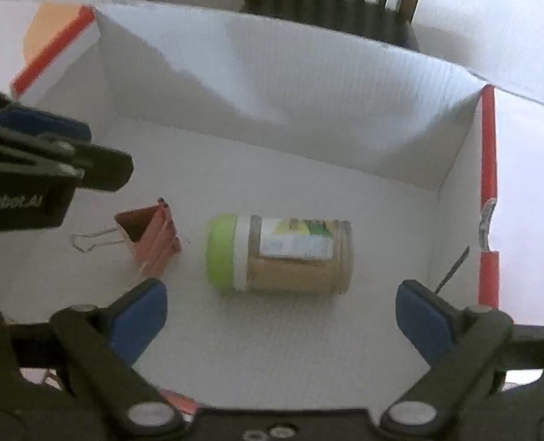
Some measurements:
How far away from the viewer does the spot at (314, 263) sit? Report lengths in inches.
~9.6 inches

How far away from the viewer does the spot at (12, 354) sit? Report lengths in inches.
~2.7 inches

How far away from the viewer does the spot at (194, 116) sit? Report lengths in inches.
~13.2 inches

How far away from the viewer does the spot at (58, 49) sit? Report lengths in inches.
~9.9 inches

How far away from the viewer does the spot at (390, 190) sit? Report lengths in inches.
~12.6 inches

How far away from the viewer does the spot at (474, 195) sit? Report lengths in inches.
~8.4 inches

